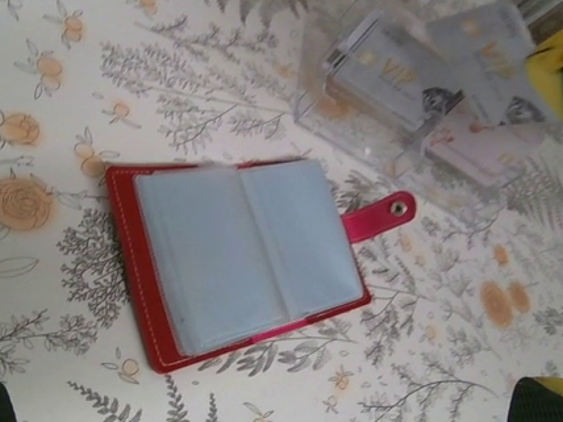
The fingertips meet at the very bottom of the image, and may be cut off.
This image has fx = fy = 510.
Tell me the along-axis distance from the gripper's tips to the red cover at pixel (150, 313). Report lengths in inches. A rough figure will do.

Approx. 5 inches.

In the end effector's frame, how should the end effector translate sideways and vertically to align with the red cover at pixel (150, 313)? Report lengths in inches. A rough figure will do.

Left by 2 inches, then down by 3 inches.

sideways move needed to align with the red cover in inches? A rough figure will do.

Left by 2 inches.

